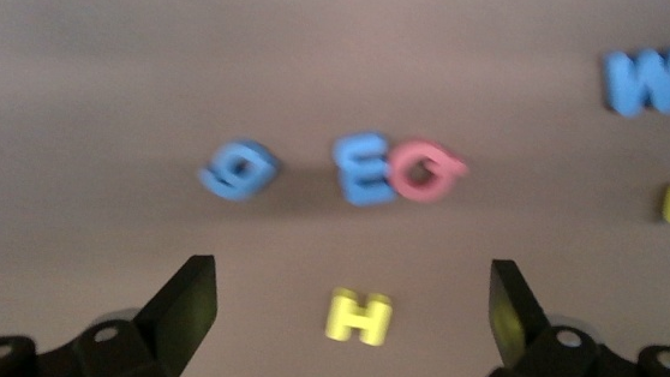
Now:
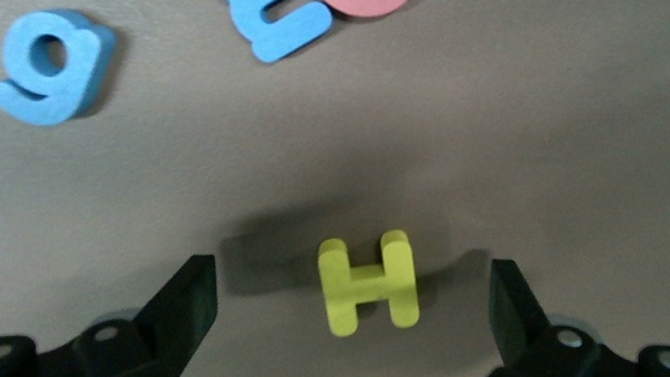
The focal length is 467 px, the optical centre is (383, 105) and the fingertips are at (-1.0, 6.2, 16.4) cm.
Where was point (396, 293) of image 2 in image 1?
[376, 329]
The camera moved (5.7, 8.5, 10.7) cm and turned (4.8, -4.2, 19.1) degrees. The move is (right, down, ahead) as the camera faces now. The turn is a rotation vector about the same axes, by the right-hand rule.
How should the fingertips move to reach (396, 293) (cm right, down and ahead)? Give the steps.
Same point in image 1: (376, 329)
Lens distortion: small
Without the rotation = (376, 329) rotated by (-4.8, 4.2, -19.1) degrees = (494, 364)
Parallax in x = 494 − 396 = 98 px
Pixels from centre = 494 − 383 = 111 px
Depth = (focal length × move right − pixels from centre × move ahead) ÷ parallax = (467 × 5.7 − 111 × 10.7) ÷ 98 = (2661.9 − 1187.7) ÷ 98 = 1474.2 ÷ 98 = 15.0 cm
Right of the camera = (x − centre x) × depth ÷ focal length = (396 − 383) × 15.0 ÷ 467 = 0.4 cm
Down from the camera = (y − centre y) × depth ÷ focal length = (293 − 105) × 15.0 ÷ 467 = 6.0 cm
Offset = (right, down, depth) − fingertips = (0.4, 6.0, 15.0) − (-1.0, 6.2, 16.4) = (1.4, -0.2, -1.4) cm
Is that point where the fingertips would close? yes
